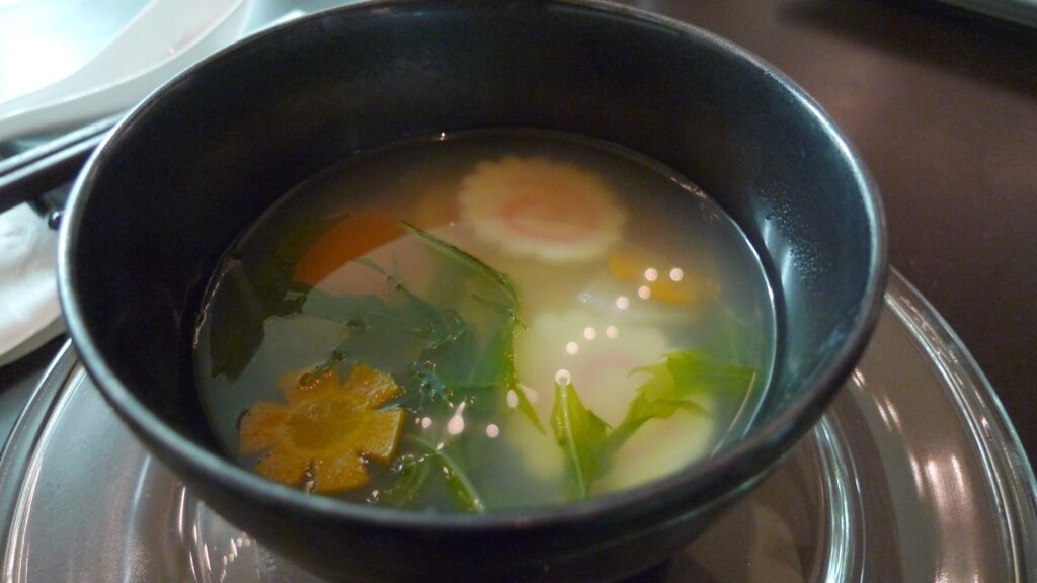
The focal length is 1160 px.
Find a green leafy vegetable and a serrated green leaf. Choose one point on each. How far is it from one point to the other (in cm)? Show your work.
Green leafy vegetable: at (642, 409), depth ≈ 19.0 cm
Serrated green leaf: at (577, 435), depth ≈ 18.6 cm
Difference across the image ≈ 1.1 cm
Depth difference = 19.0 - 18.6 = 0.4 cm
Distance = sqrt(difference across the image^2 + depth difference^2) = sqrt(1.1^2 + 0.4^2) = 1.2 cm
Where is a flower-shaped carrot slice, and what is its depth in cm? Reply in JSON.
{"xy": [324, 428], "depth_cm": 18.3}
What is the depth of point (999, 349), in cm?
22.3
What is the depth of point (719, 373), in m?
0.195
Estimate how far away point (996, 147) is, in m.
0.272
